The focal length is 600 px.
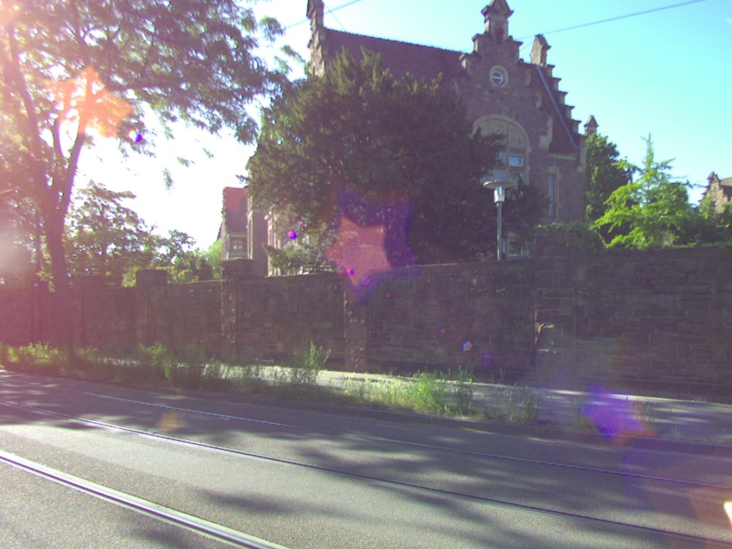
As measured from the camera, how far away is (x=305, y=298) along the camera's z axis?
14.7m

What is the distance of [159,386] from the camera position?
12272 mm

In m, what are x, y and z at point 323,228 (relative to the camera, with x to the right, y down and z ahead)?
(-1.43, -1.55, 20.96)

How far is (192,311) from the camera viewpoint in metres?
18.0

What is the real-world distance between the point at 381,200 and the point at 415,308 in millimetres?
6049

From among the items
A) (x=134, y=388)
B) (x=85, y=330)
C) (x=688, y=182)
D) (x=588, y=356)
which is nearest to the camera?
(x=588, y=356)

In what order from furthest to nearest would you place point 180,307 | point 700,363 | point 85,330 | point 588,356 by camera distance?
point 85,330 → point 180,307 → point 588,356 → point 700,363

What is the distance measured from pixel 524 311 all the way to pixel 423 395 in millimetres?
3000

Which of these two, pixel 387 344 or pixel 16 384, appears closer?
pixel 387 344

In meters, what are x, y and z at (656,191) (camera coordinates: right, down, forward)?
(21.45, -6.00, 42.82)

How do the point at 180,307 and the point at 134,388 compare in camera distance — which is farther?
the point at 180,307

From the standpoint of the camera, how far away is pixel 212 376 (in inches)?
442

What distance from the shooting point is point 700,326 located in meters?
8.69

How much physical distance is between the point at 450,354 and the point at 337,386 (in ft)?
7.58

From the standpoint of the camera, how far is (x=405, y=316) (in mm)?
12562

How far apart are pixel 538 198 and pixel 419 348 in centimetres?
957

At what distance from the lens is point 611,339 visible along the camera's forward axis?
31.4ft

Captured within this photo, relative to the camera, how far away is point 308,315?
1459cm

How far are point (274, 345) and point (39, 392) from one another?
5.16m

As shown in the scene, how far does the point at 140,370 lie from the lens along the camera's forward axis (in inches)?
513

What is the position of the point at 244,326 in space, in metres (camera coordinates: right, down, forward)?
(-3.23, 1.37, 16.25)

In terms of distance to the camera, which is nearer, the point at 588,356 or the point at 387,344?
the point at 588,356

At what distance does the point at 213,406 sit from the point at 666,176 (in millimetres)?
43592
